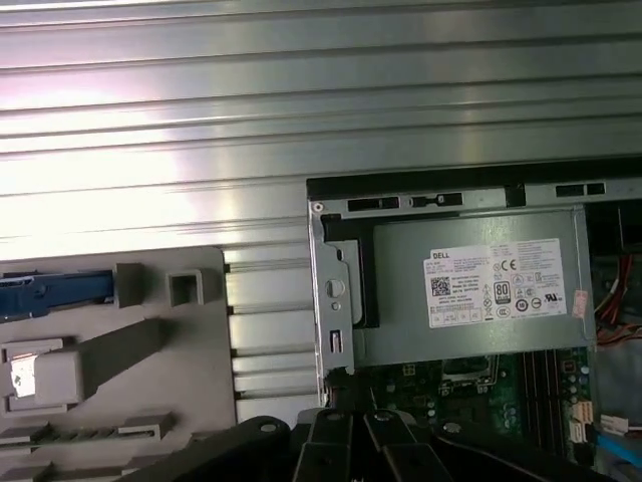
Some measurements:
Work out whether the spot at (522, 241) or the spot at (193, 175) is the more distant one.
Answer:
the spot at (193, 175)
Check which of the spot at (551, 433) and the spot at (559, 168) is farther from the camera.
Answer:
the spot at (551, 433)
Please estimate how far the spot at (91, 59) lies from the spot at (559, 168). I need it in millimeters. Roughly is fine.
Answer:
404 millimeters
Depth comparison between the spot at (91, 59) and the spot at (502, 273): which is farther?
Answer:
the spot at (91, 59)
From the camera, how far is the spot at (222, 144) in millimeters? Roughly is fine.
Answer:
372 millimeters
